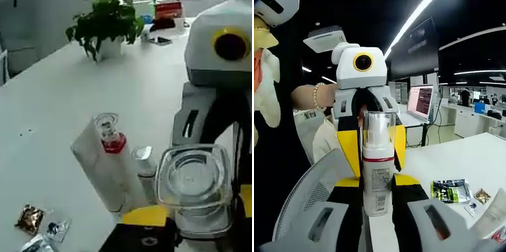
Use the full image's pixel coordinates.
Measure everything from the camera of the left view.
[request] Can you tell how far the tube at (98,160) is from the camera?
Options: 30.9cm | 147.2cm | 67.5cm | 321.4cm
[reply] 30.9cm
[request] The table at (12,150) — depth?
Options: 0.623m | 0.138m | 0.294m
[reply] 0.623m
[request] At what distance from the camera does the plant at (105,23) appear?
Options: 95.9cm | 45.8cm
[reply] 95.9cm
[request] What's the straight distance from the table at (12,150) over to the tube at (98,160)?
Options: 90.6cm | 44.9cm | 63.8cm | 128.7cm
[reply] 44.9cm
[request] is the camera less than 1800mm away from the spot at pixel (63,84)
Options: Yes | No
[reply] Yes
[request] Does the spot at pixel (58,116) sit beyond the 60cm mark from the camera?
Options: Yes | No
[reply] Yes
